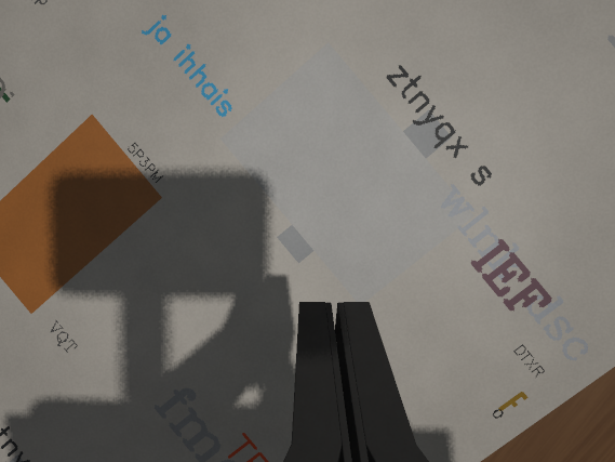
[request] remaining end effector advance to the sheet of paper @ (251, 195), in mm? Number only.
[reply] 64
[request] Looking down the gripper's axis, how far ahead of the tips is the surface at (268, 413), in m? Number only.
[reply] 0.027
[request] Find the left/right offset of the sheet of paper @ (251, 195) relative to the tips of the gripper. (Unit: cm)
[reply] 1.8 left
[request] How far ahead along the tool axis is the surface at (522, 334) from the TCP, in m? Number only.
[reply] 0.037
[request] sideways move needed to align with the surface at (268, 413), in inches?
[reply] 0.5 left
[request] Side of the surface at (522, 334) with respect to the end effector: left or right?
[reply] right
